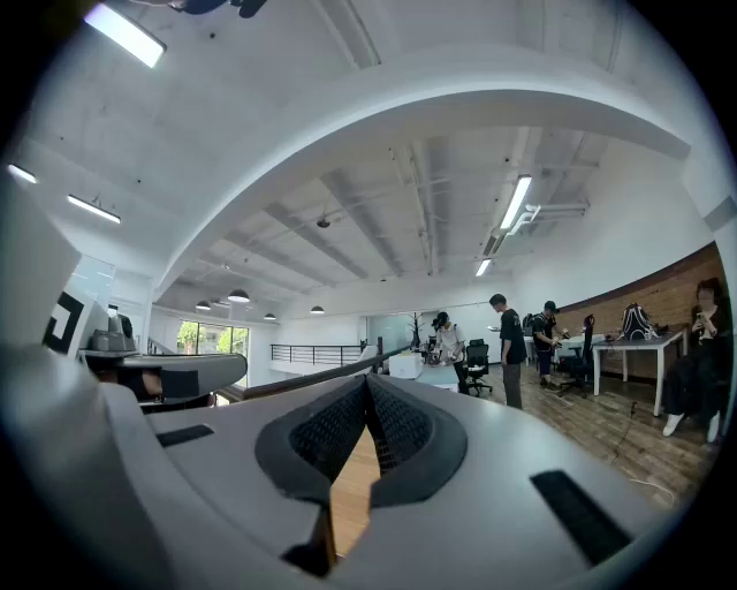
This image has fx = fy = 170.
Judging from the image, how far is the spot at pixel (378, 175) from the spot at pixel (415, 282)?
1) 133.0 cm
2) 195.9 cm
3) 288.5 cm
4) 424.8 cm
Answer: 4
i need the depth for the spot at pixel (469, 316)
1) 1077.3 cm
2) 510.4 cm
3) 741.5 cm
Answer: 2
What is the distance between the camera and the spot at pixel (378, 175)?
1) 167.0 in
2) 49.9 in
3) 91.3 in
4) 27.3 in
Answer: 3
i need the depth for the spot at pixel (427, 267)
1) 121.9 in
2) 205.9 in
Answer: 2
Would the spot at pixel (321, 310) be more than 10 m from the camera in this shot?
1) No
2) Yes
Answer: 1
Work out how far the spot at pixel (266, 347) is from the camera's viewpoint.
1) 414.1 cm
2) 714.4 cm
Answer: 2
